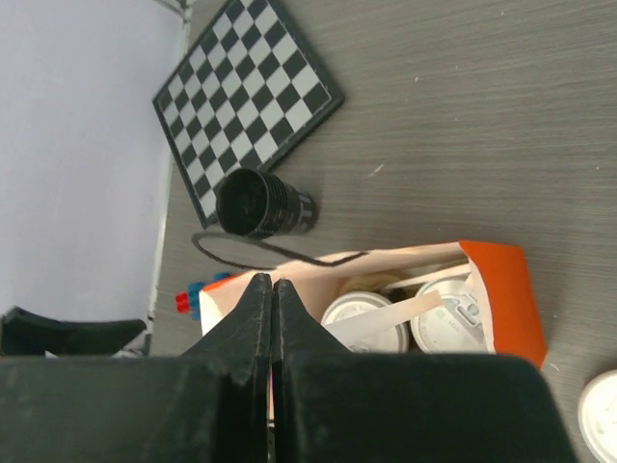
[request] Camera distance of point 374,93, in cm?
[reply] 56.9 cm
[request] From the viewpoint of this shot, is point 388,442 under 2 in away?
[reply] yes
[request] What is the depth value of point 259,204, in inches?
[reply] 23.1 in
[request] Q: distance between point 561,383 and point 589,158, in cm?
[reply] 22.6 cm
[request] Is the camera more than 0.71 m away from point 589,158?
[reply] no
